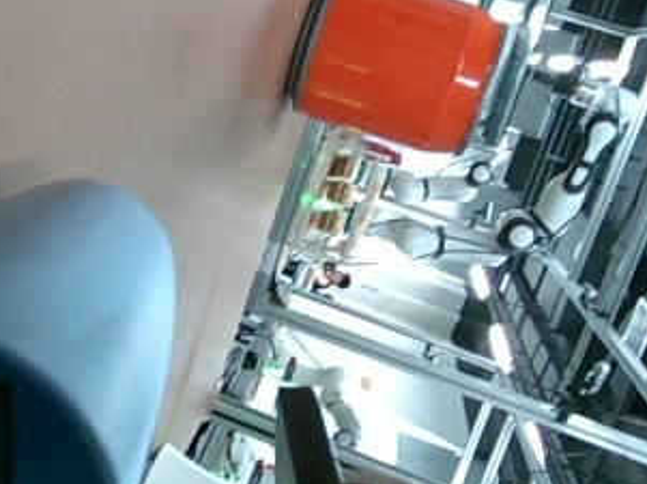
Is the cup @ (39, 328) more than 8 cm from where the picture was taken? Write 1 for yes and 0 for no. 1
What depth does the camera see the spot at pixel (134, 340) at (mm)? 184 mm
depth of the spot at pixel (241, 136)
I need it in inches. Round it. 28 in
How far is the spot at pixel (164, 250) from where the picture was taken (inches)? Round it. 9 in
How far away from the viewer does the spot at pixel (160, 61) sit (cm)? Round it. 37 cm
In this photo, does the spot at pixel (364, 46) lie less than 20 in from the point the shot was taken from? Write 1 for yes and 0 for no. 0
